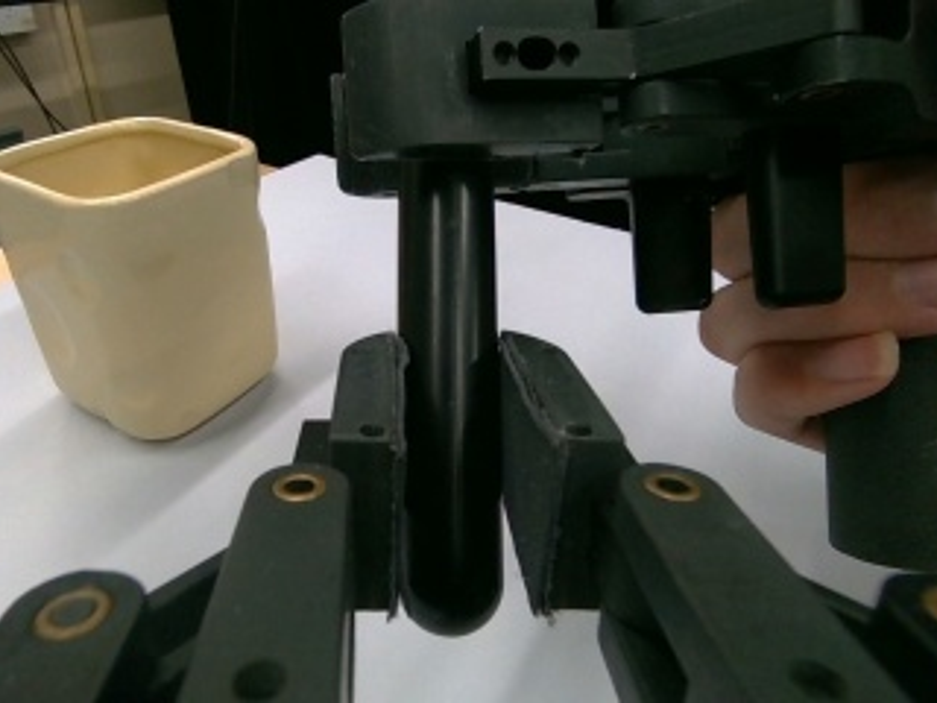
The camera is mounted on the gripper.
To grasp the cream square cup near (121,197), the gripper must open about 4 in.
